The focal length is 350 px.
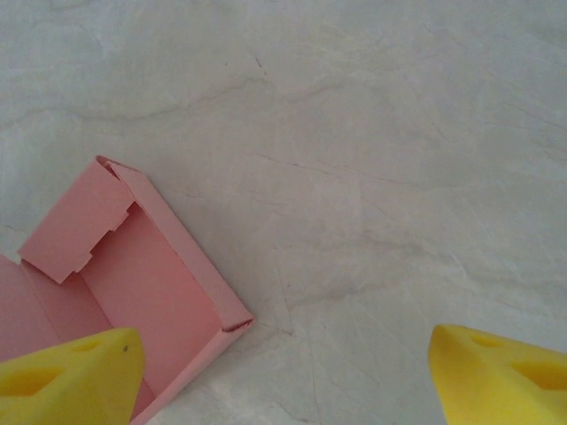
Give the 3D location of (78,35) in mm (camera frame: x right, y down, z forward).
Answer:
(-194, -172, 333)

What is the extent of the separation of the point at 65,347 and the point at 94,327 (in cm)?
20.8

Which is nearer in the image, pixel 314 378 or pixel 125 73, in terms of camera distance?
pixel 314 378

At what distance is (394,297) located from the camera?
216mm

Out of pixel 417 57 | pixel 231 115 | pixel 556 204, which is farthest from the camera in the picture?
pixel 231 115

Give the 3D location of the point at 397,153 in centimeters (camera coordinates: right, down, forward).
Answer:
(7.7, -3.9, 22.8)

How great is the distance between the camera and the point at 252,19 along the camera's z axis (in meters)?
0.276

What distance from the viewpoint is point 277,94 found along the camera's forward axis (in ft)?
0.853

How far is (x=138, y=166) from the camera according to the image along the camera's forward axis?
28.9 centimetres

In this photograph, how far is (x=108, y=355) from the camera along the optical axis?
78 mm

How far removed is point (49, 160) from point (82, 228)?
114mm

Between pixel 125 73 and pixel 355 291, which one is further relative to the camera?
pixel 125 73

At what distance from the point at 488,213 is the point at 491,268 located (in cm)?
3.3

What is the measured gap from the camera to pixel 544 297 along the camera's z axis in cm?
19.3

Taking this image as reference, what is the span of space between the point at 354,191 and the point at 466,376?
6.49 inches

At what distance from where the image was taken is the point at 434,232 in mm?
214

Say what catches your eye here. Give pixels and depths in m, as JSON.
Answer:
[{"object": "paper box", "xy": [133, 283], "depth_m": 0.273}]

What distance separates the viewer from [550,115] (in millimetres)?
204
